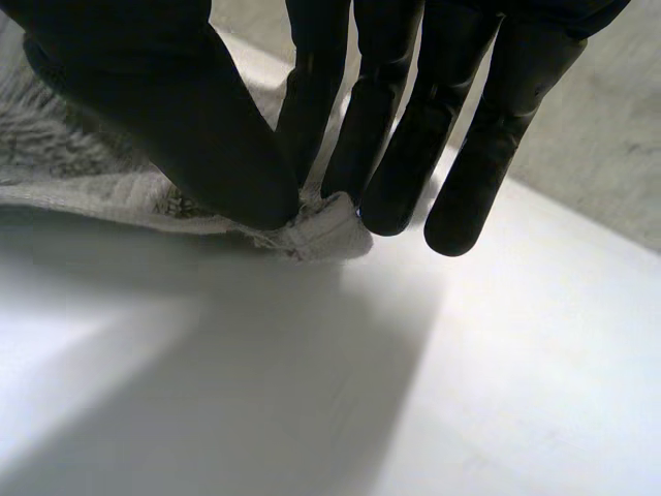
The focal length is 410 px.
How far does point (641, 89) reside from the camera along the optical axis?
511 mm

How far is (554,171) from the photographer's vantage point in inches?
22.83

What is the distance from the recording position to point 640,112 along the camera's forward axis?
20.40 inches

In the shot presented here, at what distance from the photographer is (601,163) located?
55.4cm

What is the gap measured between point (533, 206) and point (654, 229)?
181mm

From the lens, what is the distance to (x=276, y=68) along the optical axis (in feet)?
2.042

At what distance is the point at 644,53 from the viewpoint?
19.63 inches

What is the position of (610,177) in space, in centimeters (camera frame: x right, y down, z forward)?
(39.0, -9.3, 55.4)

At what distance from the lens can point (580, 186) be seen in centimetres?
57.2

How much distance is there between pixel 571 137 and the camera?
0.558m

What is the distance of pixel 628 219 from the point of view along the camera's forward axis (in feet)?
1.838

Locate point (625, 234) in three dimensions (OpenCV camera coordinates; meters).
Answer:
(0.420, -0.015, 0.566)

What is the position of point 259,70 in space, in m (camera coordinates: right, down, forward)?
(-0.094, -0.243, 0.567)
